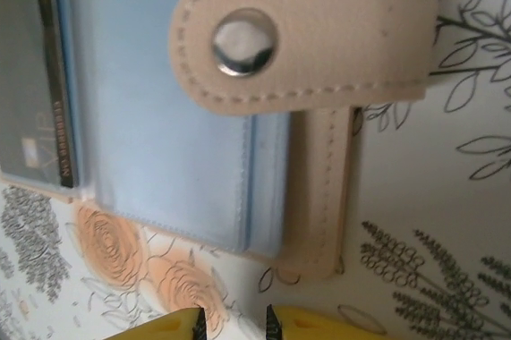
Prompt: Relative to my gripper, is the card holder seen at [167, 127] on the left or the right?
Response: left

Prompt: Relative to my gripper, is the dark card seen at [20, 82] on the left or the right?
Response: left

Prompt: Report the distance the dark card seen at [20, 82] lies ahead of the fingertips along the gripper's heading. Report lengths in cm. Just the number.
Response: 5.8

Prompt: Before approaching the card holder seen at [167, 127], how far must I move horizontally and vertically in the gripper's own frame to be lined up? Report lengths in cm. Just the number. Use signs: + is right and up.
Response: -1.8, 4.8

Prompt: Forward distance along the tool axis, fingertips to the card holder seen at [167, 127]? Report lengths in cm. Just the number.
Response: 2.0

